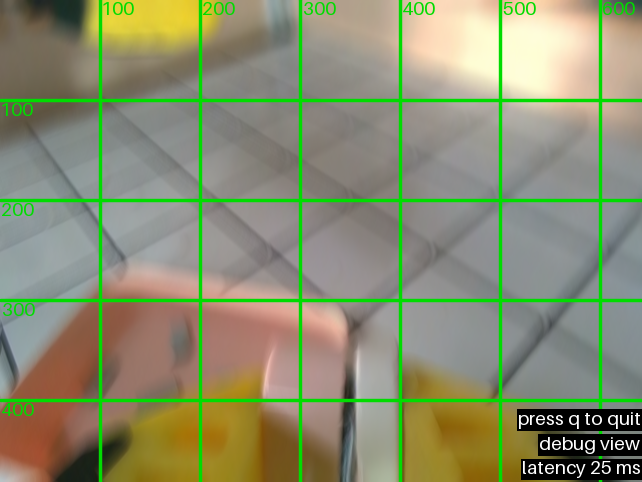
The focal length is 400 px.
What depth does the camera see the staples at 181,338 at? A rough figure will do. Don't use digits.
Twenty-nine centimetres.

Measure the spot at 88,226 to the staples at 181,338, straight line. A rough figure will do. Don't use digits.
Eighteen centimetres.

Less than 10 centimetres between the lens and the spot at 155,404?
No.

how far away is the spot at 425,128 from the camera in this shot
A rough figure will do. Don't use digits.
Forty-eight centimetres.

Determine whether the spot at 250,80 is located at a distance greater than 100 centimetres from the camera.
No.

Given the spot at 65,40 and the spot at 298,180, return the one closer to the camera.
The spot at 298,180.

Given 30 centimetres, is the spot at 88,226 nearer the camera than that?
No.

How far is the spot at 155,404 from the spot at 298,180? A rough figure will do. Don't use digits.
Twenty-five centimetres.

